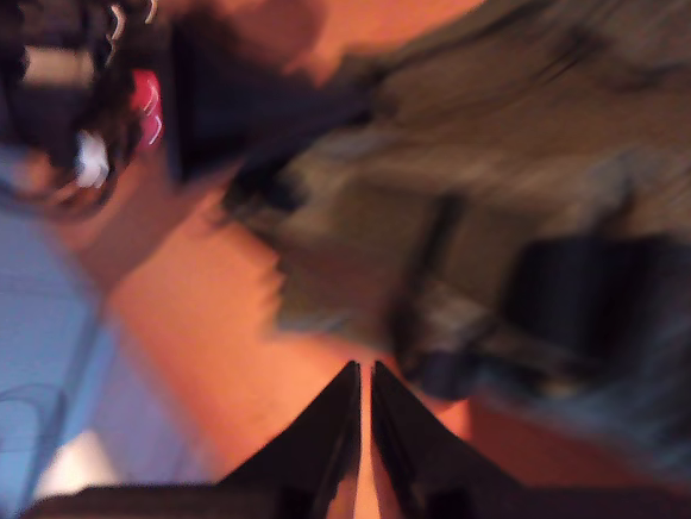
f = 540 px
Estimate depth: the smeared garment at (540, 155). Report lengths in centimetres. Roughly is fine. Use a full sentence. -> The smeared garment at (540, 155) lies at roughly 19 cm from the camera.
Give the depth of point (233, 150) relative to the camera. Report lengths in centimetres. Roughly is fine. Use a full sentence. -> The distance between the lens and point (233, 150) is 22 cm.
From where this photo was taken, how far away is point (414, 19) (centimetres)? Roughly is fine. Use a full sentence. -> Point (414, 19) lies at roughly 26 cm from the camera.
